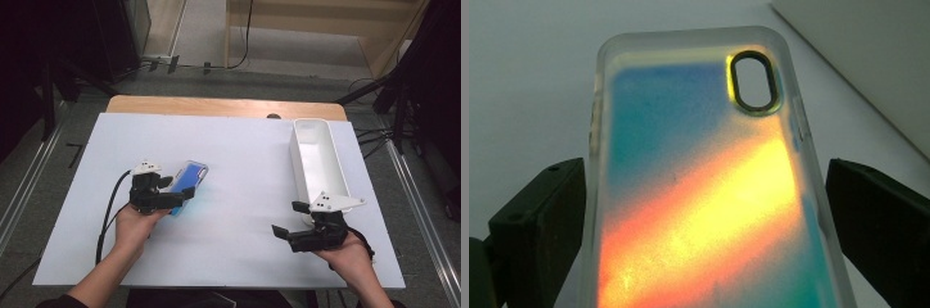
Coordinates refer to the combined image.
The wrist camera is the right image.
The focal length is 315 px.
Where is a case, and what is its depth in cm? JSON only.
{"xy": [699, 203], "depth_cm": 8.3}
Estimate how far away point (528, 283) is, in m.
0.07
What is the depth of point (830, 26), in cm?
31.5
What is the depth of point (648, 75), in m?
0.10
